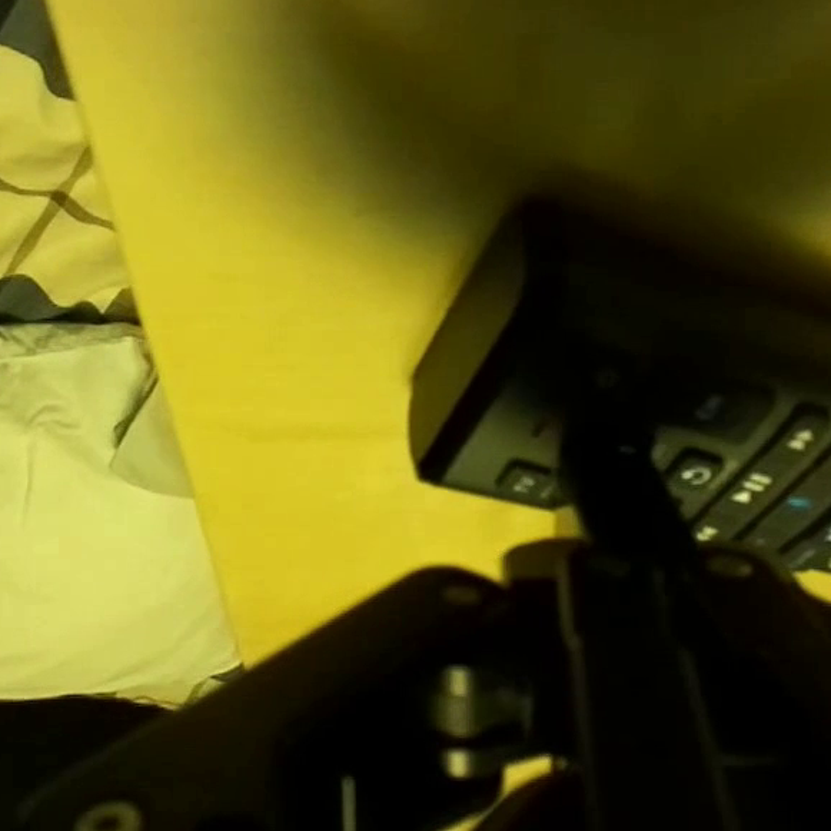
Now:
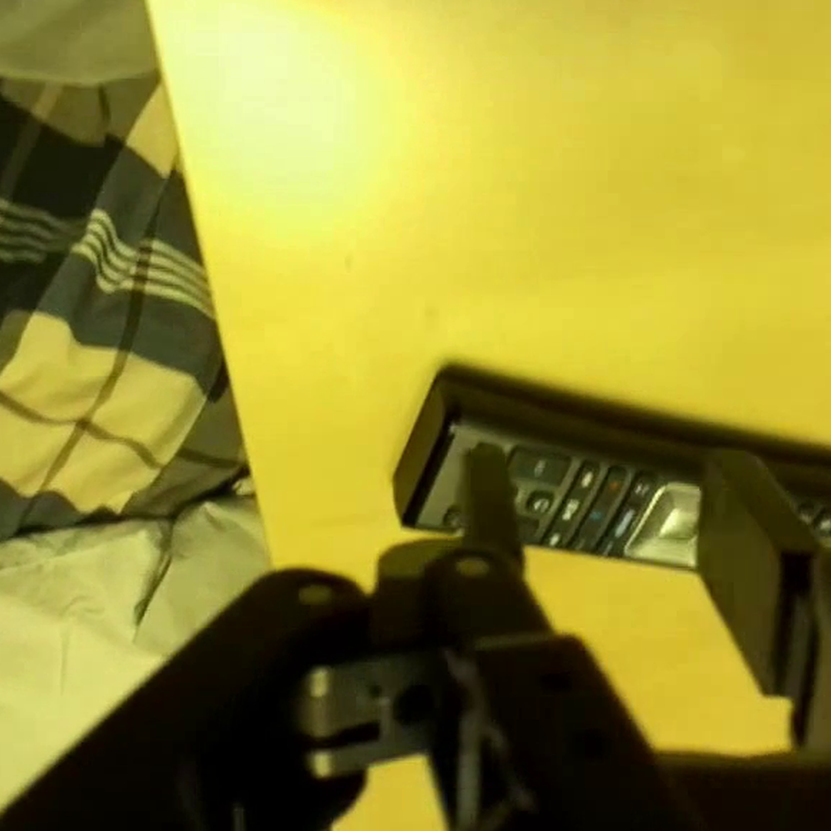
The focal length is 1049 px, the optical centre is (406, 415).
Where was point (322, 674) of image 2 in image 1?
on the gripper
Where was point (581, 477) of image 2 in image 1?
[789, 432]
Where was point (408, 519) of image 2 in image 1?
[431, 462]
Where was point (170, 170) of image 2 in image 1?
out of view
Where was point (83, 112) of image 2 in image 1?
out of view
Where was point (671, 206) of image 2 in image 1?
out of view
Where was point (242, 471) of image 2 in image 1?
hidden
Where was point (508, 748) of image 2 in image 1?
on the gripper
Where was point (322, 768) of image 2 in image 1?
on the gripper
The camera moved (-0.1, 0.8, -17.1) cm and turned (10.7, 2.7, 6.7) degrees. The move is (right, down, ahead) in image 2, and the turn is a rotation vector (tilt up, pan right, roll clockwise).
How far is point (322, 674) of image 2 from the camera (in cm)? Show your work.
Match in image 1: it moves with the camera, so can't triangulate
Depth by eye ≈ 11.2 cm
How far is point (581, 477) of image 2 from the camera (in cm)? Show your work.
Match in image 1: (789, 432)
Lens distortion: small
Without the rotation = (789, 432) rotated by (-10.7, -2.7, -6.7) degrees = (751, 586)
Disparity in x = 751 − 581 = 170 px
Pixels from centre = 751 − 406 = 345 px
Depth = (focal length × move right − pixels from centre × move ahead) ÷ disparity = (1049 × (-0.1) − 345 × (-17.1)) ÷ 170 = (-104.9 − (-5899.5)) ÷ 170 = 5794.6 ÷ 170 = 34.1 cm
